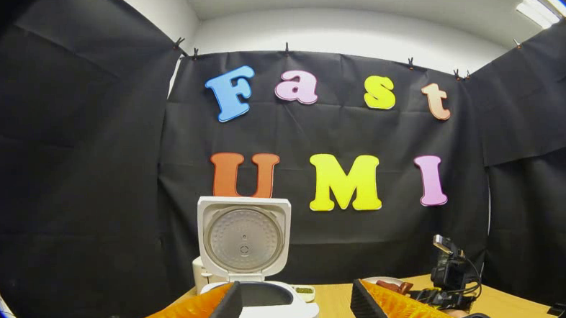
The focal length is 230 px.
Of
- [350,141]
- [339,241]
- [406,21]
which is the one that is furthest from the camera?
[406,21]

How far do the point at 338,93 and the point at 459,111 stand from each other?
2.645ft

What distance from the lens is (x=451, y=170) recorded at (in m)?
1.031

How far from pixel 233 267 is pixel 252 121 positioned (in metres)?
0.802

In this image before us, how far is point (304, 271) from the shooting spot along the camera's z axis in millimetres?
920

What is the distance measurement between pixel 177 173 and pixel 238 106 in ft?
1.577

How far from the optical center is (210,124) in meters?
1.110

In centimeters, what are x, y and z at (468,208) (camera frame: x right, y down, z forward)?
(104.1, 28.3, 95.2)

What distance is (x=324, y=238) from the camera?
0.967 m

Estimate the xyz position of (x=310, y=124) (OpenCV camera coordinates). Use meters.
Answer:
(0.135, -0.194, 1.121)

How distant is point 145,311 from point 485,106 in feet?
7.457

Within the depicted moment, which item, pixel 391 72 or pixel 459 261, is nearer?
pixel 459 261

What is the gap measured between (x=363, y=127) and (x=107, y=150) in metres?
1.170

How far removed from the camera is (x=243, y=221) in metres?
0.526

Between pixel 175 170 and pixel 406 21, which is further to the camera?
pixel 406 21

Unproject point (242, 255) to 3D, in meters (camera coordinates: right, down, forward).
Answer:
(-0.107, 0.272, 0.522)

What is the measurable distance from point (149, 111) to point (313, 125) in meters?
0.804

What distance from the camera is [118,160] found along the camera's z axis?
74.6 cm

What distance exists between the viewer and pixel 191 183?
3.337ft

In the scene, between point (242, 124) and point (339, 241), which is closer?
point (339, 241)

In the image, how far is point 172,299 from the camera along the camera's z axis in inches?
33.24

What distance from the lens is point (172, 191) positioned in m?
0.990

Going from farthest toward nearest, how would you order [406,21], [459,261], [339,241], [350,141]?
[406,21] → [350,141] → [339,241] → [459,261]
